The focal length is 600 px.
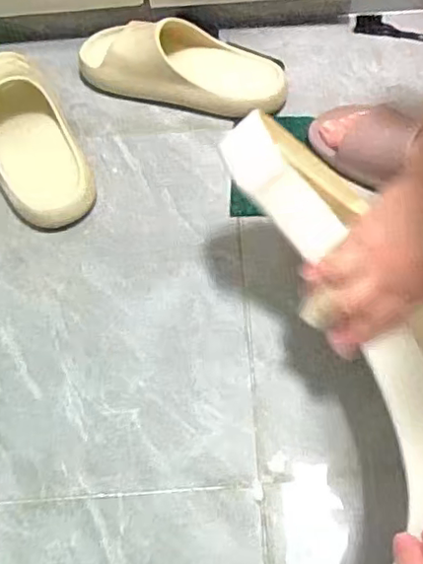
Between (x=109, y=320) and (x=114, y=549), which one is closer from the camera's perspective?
(x=114, y=549)

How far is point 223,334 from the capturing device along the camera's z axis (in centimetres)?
60.2

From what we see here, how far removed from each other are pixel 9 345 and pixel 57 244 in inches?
4.68

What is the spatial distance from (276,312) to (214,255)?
0.305 feet

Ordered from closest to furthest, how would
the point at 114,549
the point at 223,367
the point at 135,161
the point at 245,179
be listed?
the point at 245,179 → the point at 114,549 → the point at 223,367 → the point at 135,161

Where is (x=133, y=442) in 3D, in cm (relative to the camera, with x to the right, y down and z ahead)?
(-6.9, 14.0, 56.3)

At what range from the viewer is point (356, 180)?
674 mm

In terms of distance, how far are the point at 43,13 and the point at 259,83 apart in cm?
29.9

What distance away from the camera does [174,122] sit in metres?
0.734

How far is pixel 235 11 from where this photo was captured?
776mm

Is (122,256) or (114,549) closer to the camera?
(114,549)

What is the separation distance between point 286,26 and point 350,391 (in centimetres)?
51.0

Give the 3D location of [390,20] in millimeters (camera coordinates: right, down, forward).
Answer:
(250, -363, 788)

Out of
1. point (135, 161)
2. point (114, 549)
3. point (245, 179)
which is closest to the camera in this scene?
point (245, 179)

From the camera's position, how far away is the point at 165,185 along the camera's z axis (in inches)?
27.10

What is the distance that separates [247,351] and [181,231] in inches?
6.04

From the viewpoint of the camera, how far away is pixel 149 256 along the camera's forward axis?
25.44 inches

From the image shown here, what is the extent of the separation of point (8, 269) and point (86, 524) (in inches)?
10.37

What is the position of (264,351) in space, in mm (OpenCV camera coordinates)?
(52, 66, 598)

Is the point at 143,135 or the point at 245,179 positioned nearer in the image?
the point at 245,179

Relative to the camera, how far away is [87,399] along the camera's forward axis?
579mm

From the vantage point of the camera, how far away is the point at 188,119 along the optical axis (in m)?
0.733

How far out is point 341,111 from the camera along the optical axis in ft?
2.299
